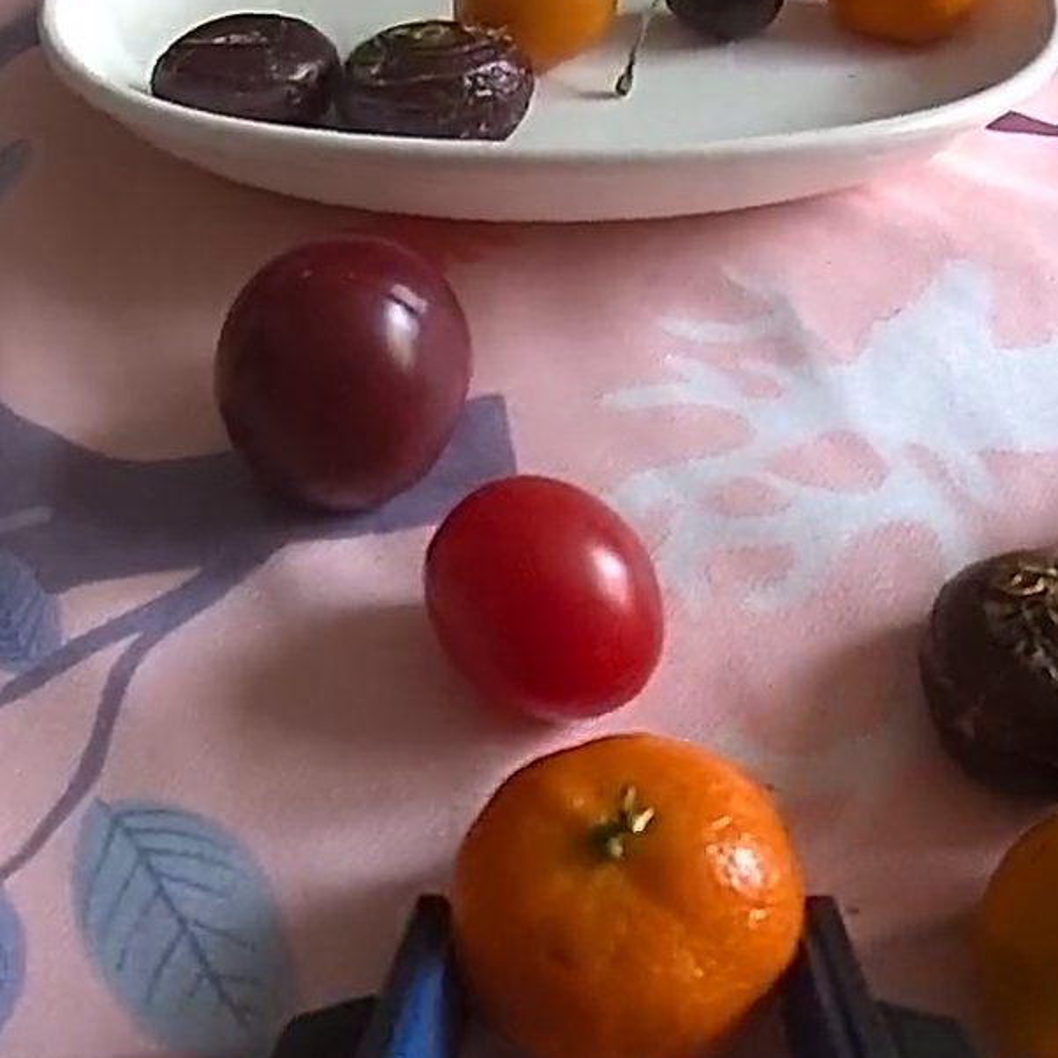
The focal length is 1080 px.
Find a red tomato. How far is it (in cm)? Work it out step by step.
Position in the image: (541, 597)
Opposite edges: (544, 477), (544, 719)
Size in pixels = 719 - 477 = 242 px
Physical size ≈ 3.1 cm
Distance = focal length × physical size / size in pixels = 1080 × 3.1 / 242 = 13.8 cm
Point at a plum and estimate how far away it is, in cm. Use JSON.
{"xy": [345, 368], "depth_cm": 14.4}
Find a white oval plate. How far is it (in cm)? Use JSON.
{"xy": [548, 164], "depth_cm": 16.2}
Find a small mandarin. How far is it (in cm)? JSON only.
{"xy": [627, 903], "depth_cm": 10.3}
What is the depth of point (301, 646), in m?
0.152
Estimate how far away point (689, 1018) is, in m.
0.102
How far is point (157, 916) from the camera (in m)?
0.129
